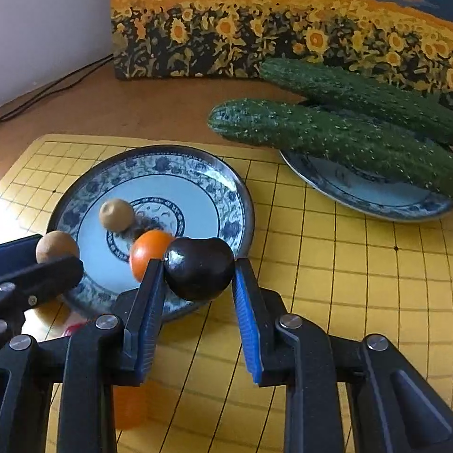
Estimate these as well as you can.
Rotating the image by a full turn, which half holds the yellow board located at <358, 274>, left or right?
Right
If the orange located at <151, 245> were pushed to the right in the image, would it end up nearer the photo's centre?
Yes
